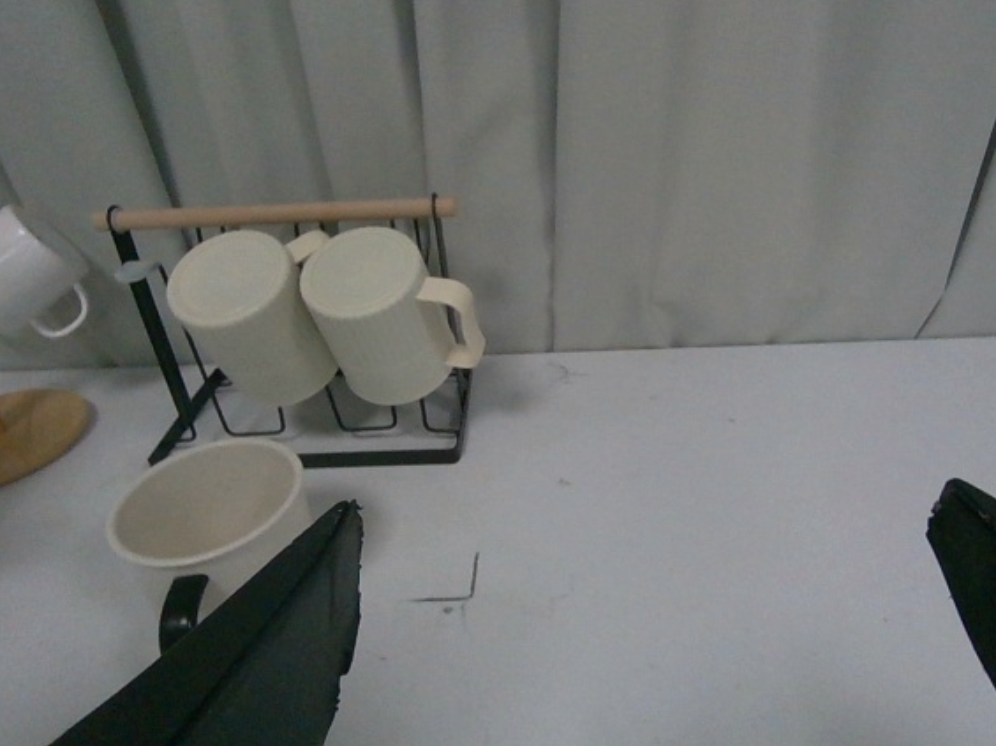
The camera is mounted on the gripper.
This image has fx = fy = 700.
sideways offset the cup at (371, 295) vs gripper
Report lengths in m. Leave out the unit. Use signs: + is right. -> -0.120
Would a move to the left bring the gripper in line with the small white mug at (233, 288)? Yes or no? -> Yes
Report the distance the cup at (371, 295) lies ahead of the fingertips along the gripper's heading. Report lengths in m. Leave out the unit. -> 0.296
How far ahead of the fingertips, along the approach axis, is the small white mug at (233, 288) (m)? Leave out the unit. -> 0.300
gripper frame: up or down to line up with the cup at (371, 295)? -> down
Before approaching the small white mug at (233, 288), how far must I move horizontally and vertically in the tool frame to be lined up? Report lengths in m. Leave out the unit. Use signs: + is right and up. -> (-0.203, -0.107)
